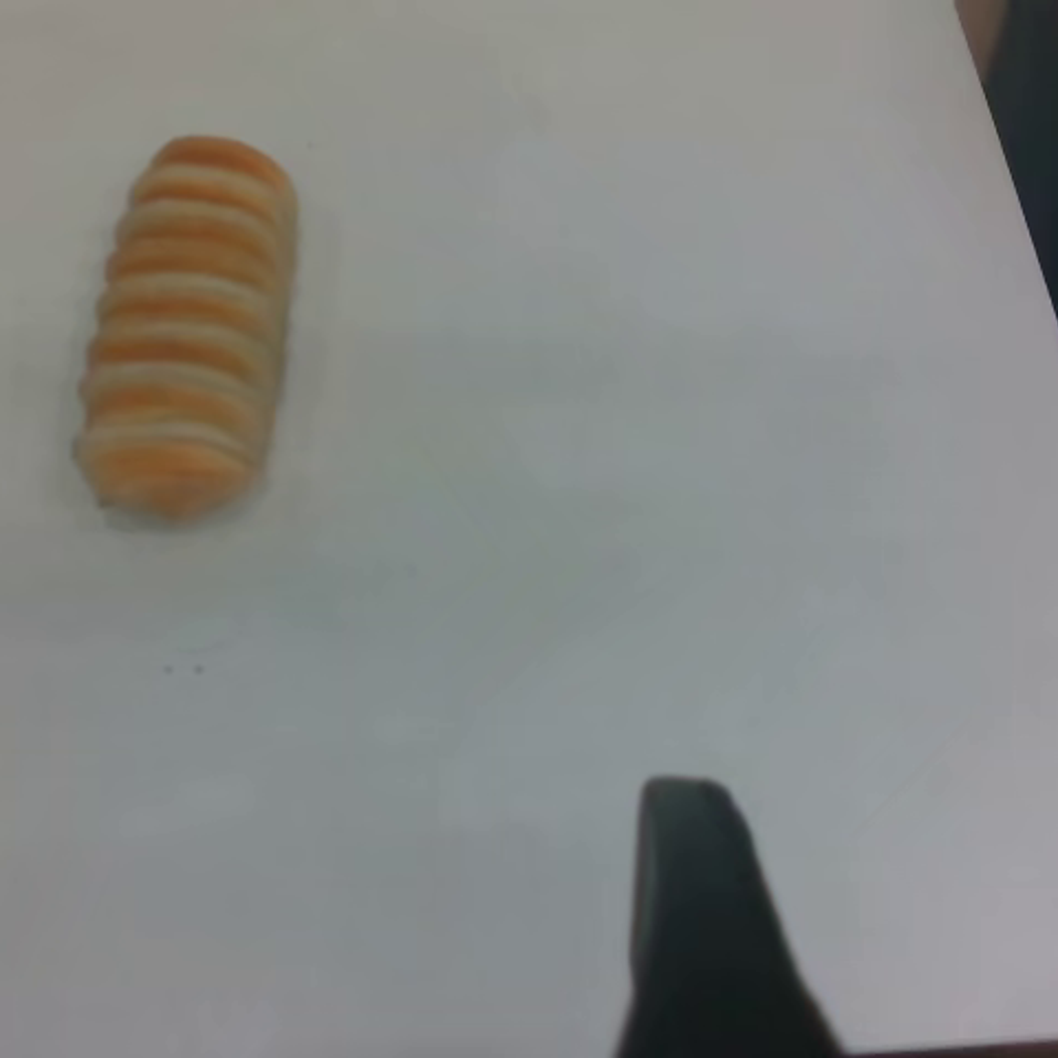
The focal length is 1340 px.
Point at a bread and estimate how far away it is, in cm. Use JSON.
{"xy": [179, 391], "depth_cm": 43.7}
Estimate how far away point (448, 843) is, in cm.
42.0
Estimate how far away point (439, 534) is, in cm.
46.6
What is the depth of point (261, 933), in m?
0.406
